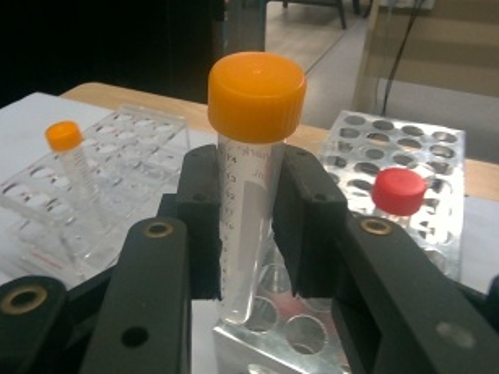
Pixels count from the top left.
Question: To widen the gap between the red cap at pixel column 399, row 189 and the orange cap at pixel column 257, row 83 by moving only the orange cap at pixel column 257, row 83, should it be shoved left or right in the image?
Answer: Left.

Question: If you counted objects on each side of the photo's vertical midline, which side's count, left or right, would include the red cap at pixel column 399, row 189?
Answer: Right.

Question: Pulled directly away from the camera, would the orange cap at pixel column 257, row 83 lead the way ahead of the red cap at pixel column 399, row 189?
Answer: No.

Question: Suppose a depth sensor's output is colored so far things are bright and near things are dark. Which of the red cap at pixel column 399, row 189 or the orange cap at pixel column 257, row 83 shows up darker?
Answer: The orange cap.

